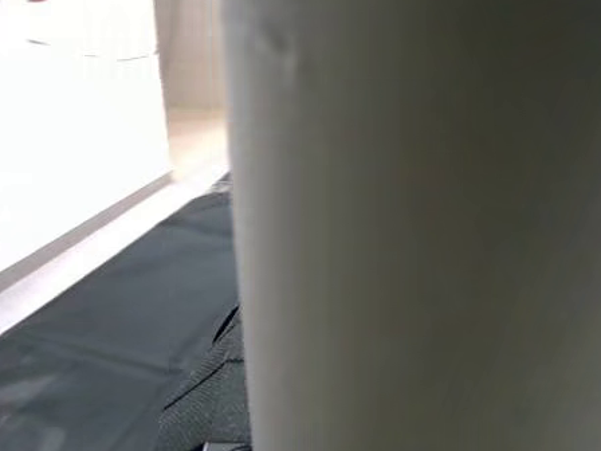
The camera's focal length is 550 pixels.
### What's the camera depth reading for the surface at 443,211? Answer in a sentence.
The depth of the surface at 443,211 is 4.3 centimeters.

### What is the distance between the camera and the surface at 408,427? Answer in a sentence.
From where the picture was taken, the surface at 408,427 is about 5.3 centimeters away.

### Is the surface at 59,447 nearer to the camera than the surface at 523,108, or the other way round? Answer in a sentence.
Depth-wise, of the surface at 523,108 and the surface at 59,447, the nearer is the surface at 523,108.

